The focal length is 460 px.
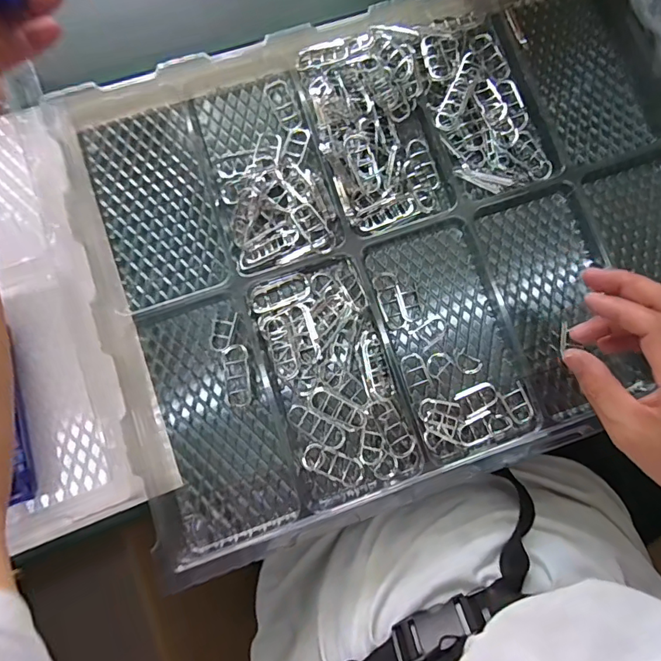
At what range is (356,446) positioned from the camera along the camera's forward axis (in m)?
0.403

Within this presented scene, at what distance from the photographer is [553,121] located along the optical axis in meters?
0.405

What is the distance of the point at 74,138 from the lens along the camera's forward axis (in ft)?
1.477

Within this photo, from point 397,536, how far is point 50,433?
0.307 m

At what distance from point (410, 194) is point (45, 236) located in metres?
0.318

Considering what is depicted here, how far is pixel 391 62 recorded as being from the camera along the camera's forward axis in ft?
1.327

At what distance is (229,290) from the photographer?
16.35 inches

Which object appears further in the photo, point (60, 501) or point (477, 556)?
point (60, 501)

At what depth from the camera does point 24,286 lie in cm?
44.7

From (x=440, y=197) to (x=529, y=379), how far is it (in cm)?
18.3

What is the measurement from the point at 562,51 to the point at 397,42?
171mm

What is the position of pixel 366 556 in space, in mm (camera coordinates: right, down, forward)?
(36, 194, 422)

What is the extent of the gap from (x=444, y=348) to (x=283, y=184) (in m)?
0.207

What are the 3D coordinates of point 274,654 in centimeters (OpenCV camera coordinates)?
(-4.8, 30.8, 48.7)

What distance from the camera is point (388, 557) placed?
0.404 meters

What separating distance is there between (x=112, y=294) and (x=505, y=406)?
1.150 feet

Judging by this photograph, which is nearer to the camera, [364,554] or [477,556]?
[477,556]

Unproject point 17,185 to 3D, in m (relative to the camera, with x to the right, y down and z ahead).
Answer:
(-0.278, -0.135, 0.452)

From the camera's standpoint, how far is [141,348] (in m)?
0.429

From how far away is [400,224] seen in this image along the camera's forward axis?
40.9 centimetres
